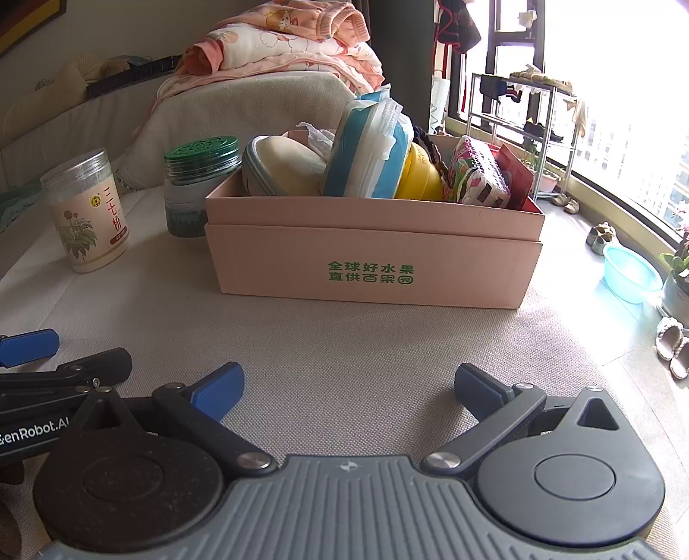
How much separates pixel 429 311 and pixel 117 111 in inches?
44.49

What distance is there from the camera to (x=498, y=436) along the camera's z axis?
61mm

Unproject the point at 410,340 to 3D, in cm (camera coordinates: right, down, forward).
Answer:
(3.7, 3.3, 17.3)

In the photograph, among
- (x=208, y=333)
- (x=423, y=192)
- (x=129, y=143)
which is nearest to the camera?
(x=208, y=333)

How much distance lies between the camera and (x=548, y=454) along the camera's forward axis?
0.165 ft

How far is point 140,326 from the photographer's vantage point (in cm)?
18.1

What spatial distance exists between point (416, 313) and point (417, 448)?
0.285ft

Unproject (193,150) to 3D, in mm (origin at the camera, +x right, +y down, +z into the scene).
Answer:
(-119, -104, 221)

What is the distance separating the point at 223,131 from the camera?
0.364 meters

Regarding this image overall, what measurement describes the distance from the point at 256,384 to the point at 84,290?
0.646 ft

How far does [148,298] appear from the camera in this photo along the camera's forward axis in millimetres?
204

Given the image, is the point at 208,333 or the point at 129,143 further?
the point at 129,143

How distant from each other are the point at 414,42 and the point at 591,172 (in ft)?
5.560

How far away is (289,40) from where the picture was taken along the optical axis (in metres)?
0.358

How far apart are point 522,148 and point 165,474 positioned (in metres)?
2.819

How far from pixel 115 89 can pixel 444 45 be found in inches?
53.70

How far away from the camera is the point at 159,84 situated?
0.752 m

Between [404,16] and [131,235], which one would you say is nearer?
[131,235]

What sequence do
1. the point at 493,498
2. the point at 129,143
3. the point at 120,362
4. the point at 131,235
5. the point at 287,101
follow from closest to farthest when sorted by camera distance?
the point at 493,498 → the point at 120,362 → the point at 131,235 → the point at 287,101 → the point at 129,143

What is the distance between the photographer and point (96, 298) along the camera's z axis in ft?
0.665

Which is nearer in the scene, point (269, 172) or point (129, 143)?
point (269, 172)

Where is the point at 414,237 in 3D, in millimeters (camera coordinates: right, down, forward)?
(37, -23, 168)

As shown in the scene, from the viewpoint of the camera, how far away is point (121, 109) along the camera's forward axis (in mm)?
750
